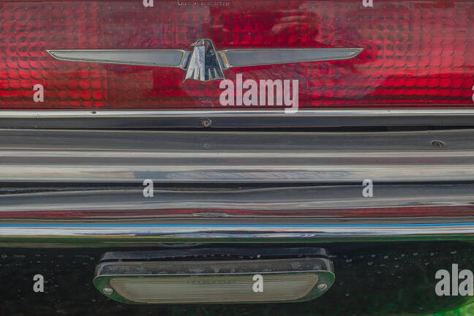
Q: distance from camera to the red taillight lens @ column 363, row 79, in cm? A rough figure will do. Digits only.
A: 49
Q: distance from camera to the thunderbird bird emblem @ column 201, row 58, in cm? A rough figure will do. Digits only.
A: 47
